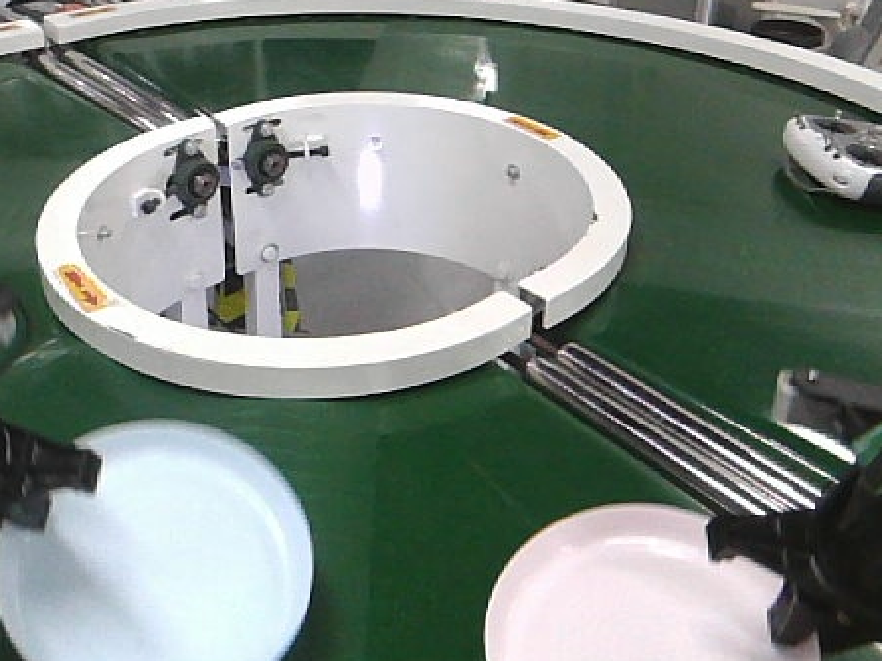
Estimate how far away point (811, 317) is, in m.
0.947
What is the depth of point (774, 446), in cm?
77.6
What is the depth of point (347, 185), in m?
1.365
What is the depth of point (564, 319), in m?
0.901
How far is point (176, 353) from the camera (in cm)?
81.5
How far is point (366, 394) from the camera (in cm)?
80.8
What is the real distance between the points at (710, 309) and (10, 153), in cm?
88.3
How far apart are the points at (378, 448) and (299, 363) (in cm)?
9.6
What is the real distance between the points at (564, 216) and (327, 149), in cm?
34.7
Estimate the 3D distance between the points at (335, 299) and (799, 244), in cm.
143.5
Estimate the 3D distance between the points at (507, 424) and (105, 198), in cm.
54.6
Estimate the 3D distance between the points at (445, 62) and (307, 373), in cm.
89.1
